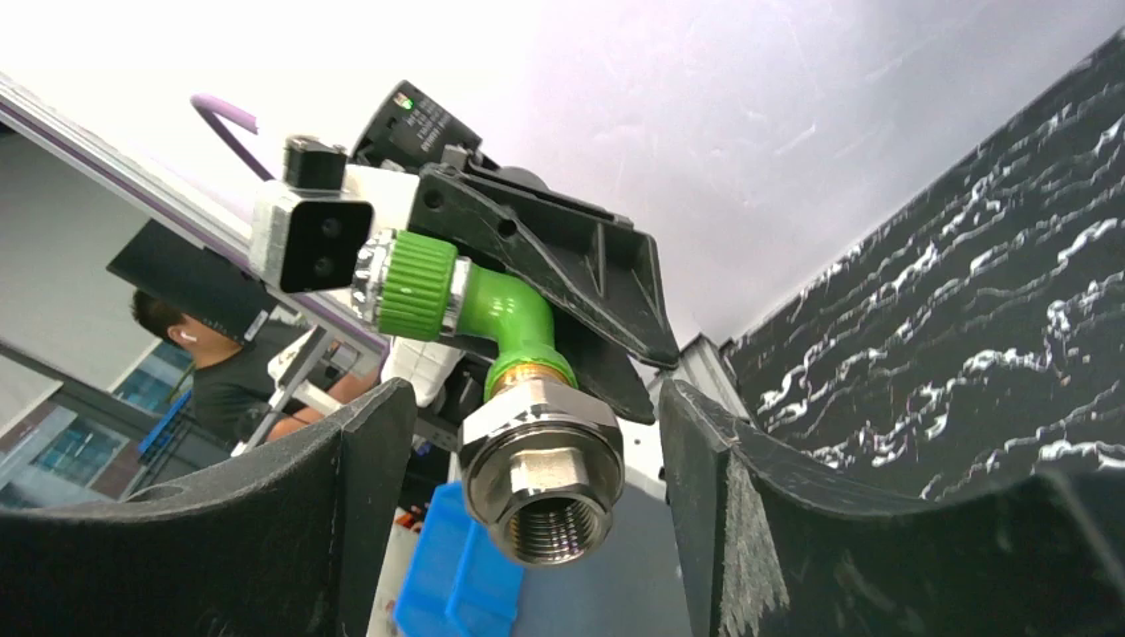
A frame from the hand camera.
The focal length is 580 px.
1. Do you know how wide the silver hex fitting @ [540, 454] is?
I'd put it at 3.7 cm.
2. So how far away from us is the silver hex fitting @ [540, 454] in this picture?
I'd estimate 12.8 cm.
